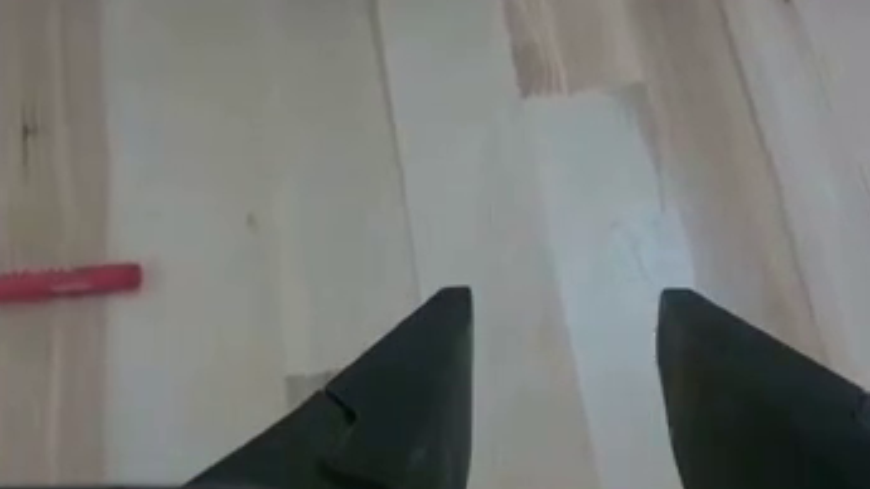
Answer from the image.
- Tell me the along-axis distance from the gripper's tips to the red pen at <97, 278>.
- 12.9 cm.
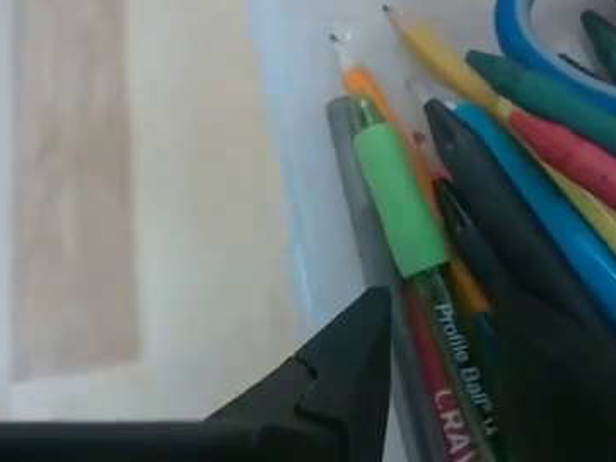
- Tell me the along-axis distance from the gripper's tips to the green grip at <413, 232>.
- 1.2 cm.
